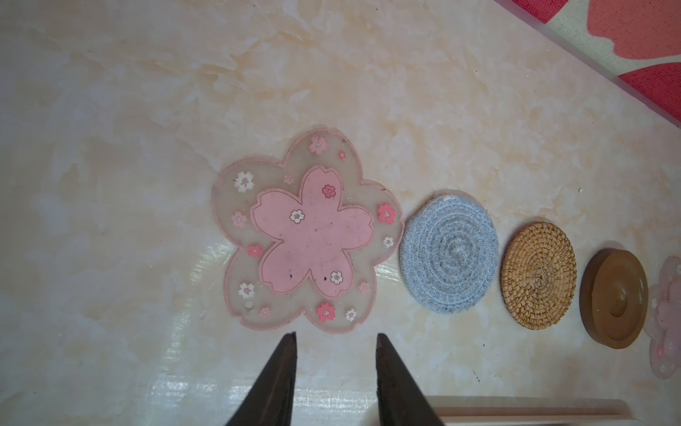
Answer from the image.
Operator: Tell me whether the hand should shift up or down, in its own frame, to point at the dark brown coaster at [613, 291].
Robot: In the gripper's own frame, pointing straight at the dark brown coaster at [613, 291] requires the gripper to move down.
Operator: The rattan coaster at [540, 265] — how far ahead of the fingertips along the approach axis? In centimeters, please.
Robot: 14.0 centimeters more.
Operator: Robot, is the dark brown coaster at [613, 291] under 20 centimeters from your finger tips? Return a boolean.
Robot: False
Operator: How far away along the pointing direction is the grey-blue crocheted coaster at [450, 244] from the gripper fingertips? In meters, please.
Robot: 0.122 meters or so.
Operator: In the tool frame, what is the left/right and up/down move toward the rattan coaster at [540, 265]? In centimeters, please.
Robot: In the gripper's own frame, pointing the fingers straight at the rattan coaster at [540, 265] calls for a shift of 21.9 centimeters to the right and 7.8 centimeters down.
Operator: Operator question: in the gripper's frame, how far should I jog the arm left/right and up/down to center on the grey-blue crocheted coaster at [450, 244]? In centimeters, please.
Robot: The gripper should go 10.6 centimeters to the right and 4.0 centimeters down.
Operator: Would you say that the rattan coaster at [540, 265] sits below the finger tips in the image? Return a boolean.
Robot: False.
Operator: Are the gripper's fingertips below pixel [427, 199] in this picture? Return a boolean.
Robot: True.
